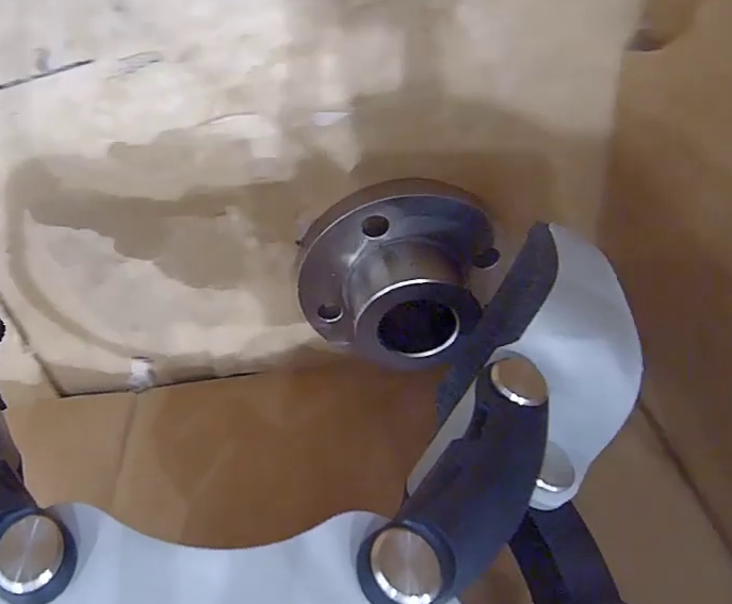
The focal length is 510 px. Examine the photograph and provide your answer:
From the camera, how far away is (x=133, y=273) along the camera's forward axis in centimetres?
13.8

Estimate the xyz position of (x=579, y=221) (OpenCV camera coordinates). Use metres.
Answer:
(0.053, -0.021, 0.142)

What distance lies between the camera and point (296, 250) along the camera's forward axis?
5.42 inches

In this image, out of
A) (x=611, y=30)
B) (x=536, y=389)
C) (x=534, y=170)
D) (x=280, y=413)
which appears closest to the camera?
(x=536, y=389)

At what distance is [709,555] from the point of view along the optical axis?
0.416ft

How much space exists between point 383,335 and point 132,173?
0.076 metres

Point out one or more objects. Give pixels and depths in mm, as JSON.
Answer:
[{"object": "metal flange", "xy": [393, 287], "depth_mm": 125}]

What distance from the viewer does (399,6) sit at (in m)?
0.099

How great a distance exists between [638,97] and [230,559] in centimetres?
11.7

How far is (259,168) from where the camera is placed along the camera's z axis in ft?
0.394

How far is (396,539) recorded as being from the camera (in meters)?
0.065

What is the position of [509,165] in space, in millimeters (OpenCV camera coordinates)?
(34, -33, 128)

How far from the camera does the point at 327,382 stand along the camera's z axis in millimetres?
169

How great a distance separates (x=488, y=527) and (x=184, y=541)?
9.9 cm

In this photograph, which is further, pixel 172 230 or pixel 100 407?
pixel 100 407

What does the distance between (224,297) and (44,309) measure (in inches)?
2.31

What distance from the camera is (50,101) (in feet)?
0.332

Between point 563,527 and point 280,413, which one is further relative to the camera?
point 280,413
